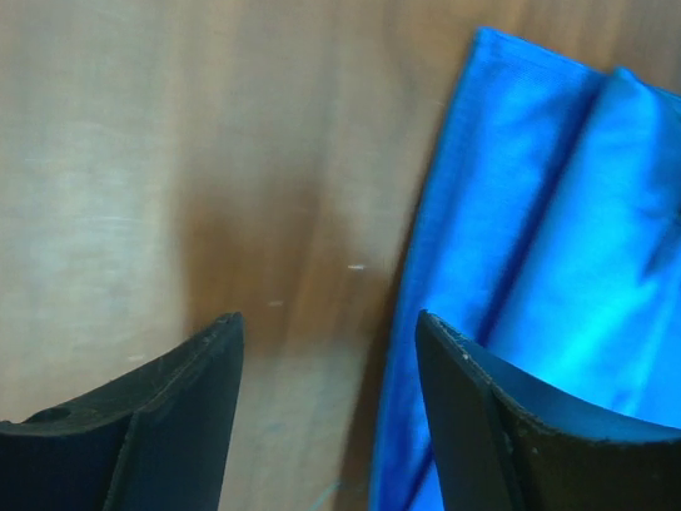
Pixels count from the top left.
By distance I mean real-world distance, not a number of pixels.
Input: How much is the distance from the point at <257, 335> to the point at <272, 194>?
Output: Somewhere around 4.8 centimetres.
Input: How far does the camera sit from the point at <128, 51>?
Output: 14.3 centimetres from the camera.
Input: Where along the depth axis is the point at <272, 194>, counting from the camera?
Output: 16.0 centimetres or so.
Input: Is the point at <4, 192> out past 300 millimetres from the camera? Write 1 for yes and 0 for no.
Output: 0
